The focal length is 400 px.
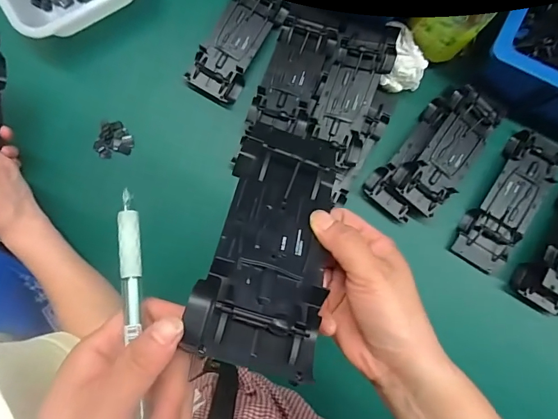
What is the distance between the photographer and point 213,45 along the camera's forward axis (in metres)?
0.549

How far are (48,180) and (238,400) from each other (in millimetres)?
380

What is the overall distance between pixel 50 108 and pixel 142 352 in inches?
18.52

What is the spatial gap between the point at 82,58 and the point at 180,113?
0.155m

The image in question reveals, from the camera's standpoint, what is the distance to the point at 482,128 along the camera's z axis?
21.10 inches

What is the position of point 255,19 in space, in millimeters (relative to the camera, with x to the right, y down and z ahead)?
(-32, -261, 553)

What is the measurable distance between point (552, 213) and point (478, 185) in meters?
0.107

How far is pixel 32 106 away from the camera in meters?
0.542

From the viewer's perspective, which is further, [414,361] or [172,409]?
[414,361]

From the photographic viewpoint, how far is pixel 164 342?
20.4 cm

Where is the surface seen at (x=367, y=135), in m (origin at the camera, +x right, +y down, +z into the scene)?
(0.119, -0.100, 0.541)

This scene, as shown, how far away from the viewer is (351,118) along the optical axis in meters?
0.520

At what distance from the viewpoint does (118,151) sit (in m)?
0.554

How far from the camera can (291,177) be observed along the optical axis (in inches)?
11.32

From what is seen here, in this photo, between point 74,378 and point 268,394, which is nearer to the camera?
point 74,378

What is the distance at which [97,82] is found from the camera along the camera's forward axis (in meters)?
0.558

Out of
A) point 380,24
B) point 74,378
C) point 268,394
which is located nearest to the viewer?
point 74,378

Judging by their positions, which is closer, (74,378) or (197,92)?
(74,378)

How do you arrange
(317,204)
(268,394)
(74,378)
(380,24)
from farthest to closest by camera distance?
(380,24) > (268,394) > (317,204) > (74,378)

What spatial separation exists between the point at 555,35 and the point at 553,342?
615 millimetres

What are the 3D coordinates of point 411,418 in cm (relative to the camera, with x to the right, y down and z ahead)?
(8.7, 13.7, 26.3)

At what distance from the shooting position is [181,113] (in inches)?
22.10

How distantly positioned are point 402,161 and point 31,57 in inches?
20.51
